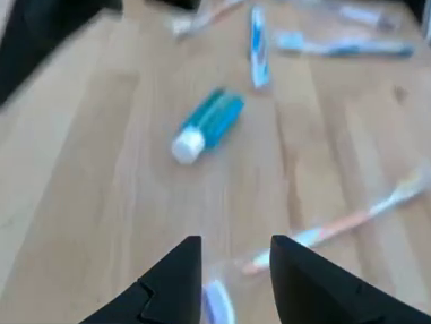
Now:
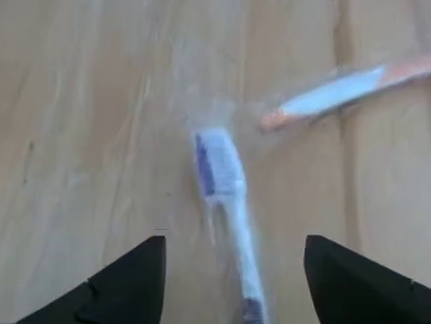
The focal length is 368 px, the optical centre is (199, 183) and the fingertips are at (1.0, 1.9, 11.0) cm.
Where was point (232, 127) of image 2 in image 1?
[224, 277]
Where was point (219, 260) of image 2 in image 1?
out of view
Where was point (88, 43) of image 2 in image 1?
[128, 227]
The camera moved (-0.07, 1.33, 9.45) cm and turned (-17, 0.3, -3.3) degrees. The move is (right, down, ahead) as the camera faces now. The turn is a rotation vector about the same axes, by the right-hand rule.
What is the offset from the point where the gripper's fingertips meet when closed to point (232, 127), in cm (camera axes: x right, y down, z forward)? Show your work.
Same point in image 1: (224, 277)
Lens distortion: small
Corrected for the turn = (224, 277) rotated by (17, -0.3, 3.3) degrees = (219, 167)
Parallax in y = 167 − 127 = 40 px
Pixels from centre = 167 − 183 = -16 px
Depth = (focal length × move down − pixels from centre × move ahead) ÷ parallax = (368 × 1.33 − (-16) × 9.45) ÷ 40 = (489.44 − (-151.2)) ÷ 40 = 640.64 ÷ 40 = 16.0 cm
Right of the camera = (x − centre x) × depth ÷ focal length = (232 − 199) × 16.0 ÷ 368 = 1.4 cm
Down from the camera = (y − centre y) × depth ÷ focal length = (127 − 183) × 16.0 ÷ 368 = -2.4 cm
Offset = (right, down, depth) − fingertips = (1.4, -2.4, 16.0) − (1.0, 1.9, 11.0) = (0.4, -4.3, 5.0) cm
Between the fingers? no
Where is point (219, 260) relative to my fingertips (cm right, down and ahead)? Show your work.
Same point in image 1: out of view, so can't triangulate
Depth by eye ≈ 13.8 cm
Right of the camera = (x − centre x) × depth ÷ focal length = (219 − 199) × 13.8 ÷ 368 = 0.8 cm
Down from the camera = (y − centre y) × depth ÷ focal length = (260 − 183) × 13.8 ÷ 368 = 2.9 cm
Offset = (right, down, depth) − fingertips = (0.8, 2.9, 13.8) − (1.0, 1.9, 11.0) = (-0.2, 1.0, 2.8) cm
Between the fingers? no
